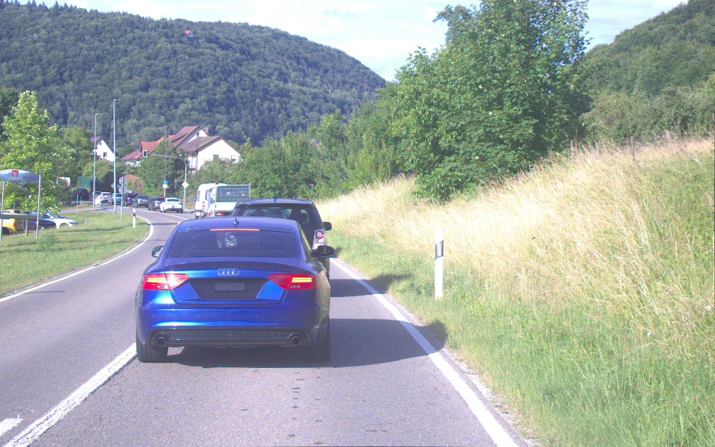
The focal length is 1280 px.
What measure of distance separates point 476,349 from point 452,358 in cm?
29

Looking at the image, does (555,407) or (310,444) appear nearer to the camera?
(310,444)

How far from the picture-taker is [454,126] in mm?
46308

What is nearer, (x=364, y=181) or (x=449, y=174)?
(x=449, y=174)

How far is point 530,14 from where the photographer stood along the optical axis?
39222 mm

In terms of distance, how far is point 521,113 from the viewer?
39.3 m

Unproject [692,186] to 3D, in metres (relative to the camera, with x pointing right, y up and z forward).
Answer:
(6.36, 0.60, 24.04)

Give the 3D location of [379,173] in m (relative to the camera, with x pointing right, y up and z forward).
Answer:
(1.36, 2.48, 70.29)

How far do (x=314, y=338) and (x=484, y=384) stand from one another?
5.03ft

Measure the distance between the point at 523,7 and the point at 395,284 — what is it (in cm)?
1872

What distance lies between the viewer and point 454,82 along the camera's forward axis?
48.4m

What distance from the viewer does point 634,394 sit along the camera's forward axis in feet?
29.4

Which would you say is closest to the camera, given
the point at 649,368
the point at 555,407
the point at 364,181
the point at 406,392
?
the point at 555,407

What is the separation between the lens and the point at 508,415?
947 cm

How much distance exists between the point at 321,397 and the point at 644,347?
9.23 feet

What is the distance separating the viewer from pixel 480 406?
9.77 metres

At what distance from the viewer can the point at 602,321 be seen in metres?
12.3

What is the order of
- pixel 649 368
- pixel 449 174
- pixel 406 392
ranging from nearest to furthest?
pixel 649 368
pixel 406 392
pixel 449 174

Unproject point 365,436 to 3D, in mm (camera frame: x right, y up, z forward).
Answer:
(68, -1436, 8497)

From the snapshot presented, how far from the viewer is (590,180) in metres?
31.2

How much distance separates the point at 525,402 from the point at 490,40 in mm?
32297

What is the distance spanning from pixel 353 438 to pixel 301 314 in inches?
114

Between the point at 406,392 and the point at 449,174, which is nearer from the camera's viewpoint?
the point at 406,392
